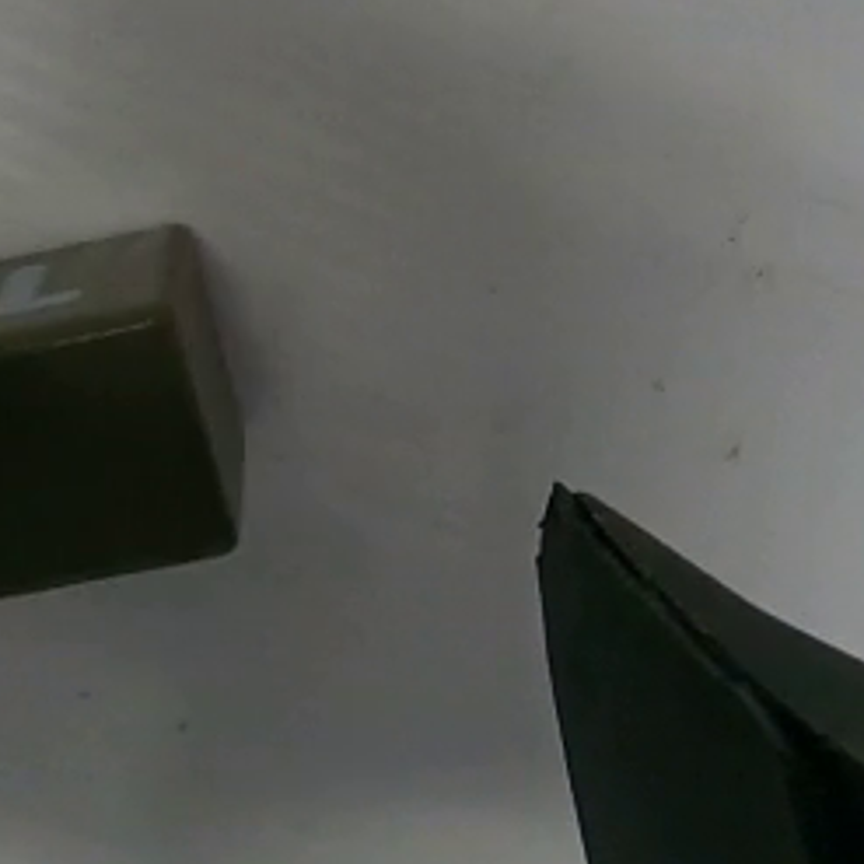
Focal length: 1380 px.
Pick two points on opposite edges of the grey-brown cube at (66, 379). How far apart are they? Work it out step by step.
Physical size ≈ 3.8 cm
Edge pixels: (39, 252), (108, 574)
Size in the image = √((108 - 39)² + (574 - 252)²) = 329 px
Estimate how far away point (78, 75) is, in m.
0.15
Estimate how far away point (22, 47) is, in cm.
15.4
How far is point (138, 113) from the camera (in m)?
0.16
